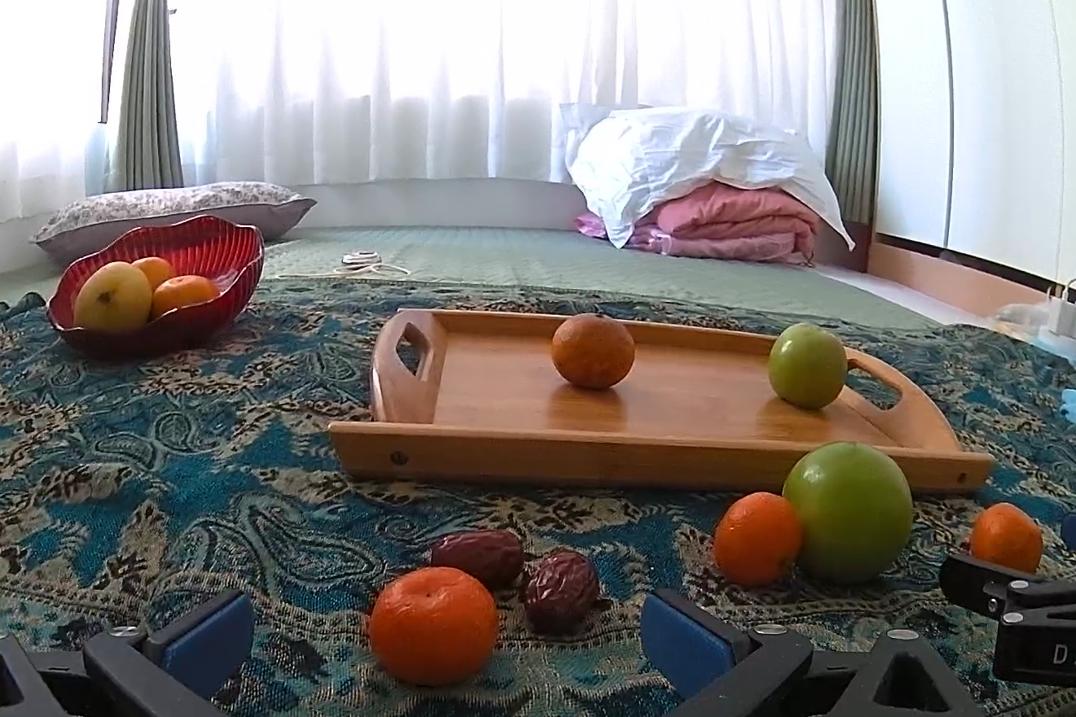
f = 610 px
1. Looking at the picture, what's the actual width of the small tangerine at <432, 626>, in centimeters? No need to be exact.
roughly 4 centimeters
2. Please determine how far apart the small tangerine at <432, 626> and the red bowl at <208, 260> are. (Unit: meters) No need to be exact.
0.58 meters
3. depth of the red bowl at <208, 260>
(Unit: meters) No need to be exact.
Maybe 0.60 meters.
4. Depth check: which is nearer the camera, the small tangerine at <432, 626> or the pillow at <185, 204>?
Looks like the small tangerine.
